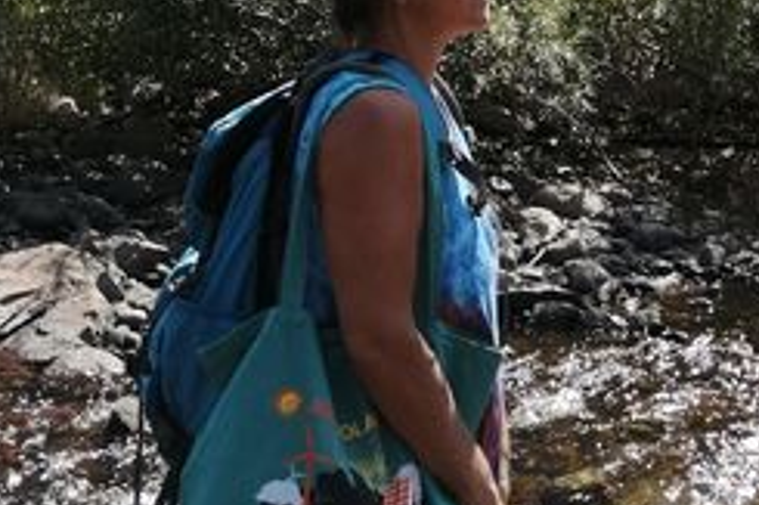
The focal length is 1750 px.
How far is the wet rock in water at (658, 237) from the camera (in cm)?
860.9
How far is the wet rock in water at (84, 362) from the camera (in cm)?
701.6
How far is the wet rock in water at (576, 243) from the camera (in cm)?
838.3
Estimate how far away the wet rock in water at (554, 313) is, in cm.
771.9
